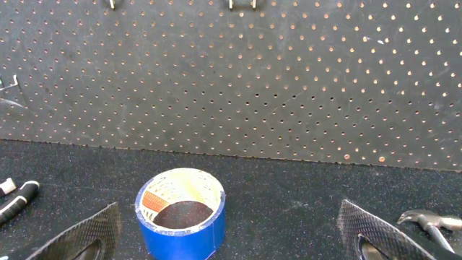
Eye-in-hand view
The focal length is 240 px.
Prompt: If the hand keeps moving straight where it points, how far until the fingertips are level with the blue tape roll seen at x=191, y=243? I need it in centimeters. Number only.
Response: 7.1

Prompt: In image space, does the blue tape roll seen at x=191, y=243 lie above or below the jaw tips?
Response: below

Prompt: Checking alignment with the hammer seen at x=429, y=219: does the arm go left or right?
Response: right

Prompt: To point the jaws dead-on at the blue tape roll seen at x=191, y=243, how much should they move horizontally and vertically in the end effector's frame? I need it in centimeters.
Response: 3.7 left, 12.2 down

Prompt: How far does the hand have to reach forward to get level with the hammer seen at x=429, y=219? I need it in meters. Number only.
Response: 0.117

